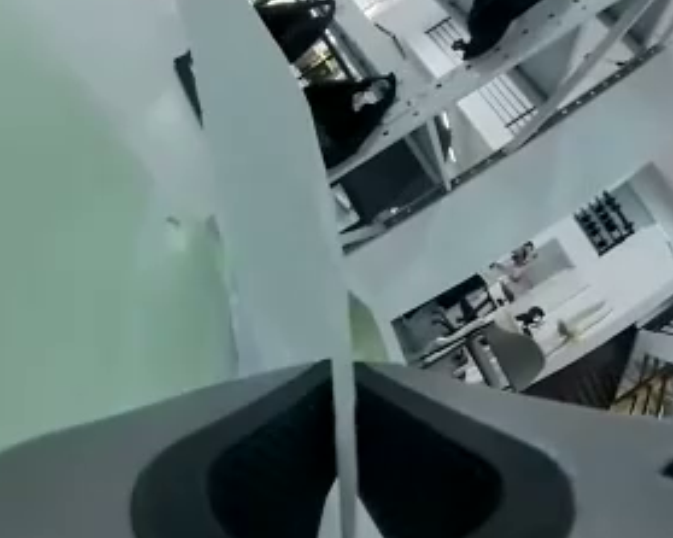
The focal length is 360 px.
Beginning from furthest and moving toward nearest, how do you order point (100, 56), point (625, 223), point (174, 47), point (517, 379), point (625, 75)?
point (625, 223) → point (517, 379) → point (625, 75) → point (174, 47) → point (100, 56)

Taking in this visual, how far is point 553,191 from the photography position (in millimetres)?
882

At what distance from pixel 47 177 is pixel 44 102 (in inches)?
2.44

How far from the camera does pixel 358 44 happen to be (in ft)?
1.910

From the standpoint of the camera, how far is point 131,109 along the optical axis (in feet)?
0.872

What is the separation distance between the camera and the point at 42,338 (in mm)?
140

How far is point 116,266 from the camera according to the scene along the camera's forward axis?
19.5cm

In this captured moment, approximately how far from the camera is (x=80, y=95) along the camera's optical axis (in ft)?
0.706

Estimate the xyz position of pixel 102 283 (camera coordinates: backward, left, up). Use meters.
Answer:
(-0.182, 0.128, -0.013)

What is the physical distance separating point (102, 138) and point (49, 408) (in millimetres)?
185

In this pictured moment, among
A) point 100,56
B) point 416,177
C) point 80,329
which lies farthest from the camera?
point 416,177

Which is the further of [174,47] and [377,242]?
[377,242]

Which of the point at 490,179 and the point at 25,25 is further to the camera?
the point at 490,179

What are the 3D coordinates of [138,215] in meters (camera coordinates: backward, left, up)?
(-0.228, 0.135, 0.032)

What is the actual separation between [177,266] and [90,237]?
0.216ft

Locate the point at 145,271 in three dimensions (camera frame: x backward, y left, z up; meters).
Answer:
(-0.214, 0.119, -0.005)

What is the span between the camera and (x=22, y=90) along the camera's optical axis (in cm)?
16.7

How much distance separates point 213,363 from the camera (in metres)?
0.231

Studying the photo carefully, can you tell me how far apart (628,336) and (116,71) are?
6.859 meters

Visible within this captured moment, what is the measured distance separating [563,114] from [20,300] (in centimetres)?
115.8

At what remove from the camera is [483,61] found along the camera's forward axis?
0.506m

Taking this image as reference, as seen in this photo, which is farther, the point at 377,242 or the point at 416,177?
the point at 416,177

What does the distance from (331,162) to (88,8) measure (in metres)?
0.396
